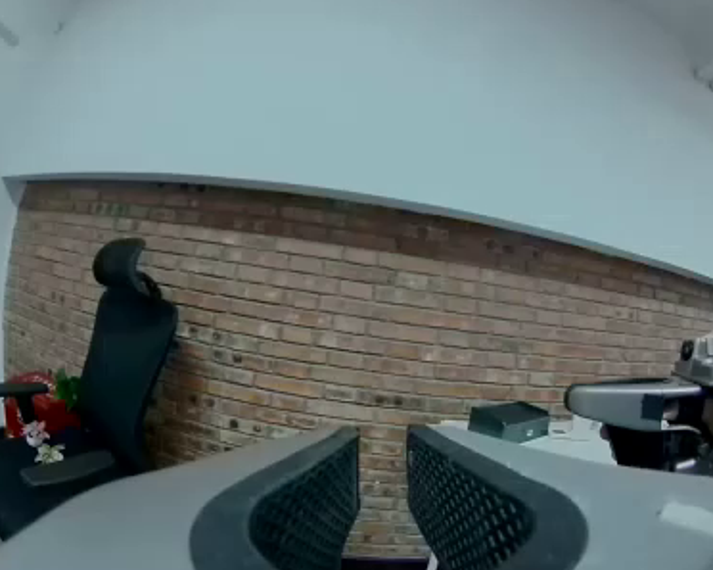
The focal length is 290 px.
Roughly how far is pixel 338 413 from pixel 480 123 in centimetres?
110.6

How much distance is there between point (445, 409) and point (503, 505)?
100.6 centimetres

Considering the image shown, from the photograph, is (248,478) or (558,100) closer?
(248,478)

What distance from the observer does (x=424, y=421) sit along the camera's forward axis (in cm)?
94.6

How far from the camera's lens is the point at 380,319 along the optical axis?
97.5 cm

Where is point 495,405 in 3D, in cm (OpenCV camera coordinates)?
(44.9, 40.1, 85.0)

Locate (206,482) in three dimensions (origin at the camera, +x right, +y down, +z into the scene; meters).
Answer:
(-0.039, 0.050, 0.063)

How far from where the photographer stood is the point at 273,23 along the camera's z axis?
0.907 meters

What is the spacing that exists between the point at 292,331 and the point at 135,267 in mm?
545

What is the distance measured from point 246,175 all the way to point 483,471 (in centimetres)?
97.7

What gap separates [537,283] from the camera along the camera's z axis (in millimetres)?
963

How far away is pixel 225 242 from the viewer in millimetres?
1013

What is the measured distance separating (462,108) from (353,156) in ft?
1.382

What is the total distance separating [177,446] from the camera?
96.9cm

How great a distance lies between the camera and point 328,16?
2.953 feet

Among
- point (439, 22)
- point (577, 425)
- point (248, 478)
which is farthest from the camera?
point (439, 22)

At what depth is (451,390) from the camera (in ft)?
3.116

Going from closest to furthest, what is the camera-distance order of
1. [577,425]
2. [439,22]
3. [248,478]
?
[248,478] < [577,425] < [439,22]

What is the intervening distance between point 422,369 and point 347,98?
95.2cm

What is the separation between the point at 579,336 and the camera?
0.943m

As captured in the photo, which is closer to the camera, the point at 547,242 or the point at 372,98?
the point at 372,98

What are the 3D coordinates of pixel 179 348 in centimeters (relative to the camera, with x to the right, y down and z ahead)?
(-65.6, 23.2, 99.3)
